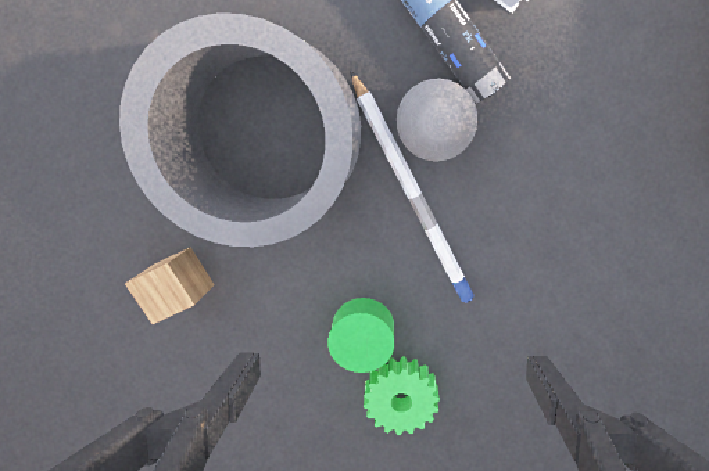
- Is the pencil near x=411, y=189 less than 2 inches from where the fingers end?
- nope
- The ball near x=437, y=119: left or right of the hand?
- Right!
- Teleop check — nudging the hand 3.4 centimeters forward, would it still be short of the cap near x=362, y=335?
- yep
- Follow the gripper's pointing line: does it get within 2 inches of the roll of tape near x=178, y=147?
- nope
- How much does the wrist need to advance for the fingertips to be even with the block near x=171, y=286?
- That'd be 5 centimeters.
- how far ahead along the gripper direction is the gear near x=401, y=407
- Approximately 8 centimeters.
